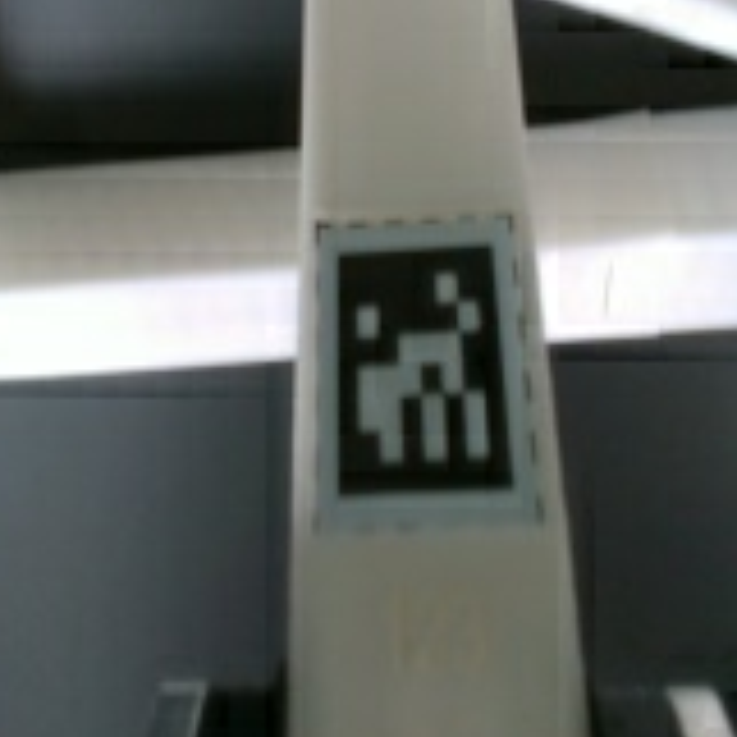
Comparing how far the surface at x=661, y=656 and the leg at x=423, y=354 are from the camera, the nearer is the leg at x=423, y=354.
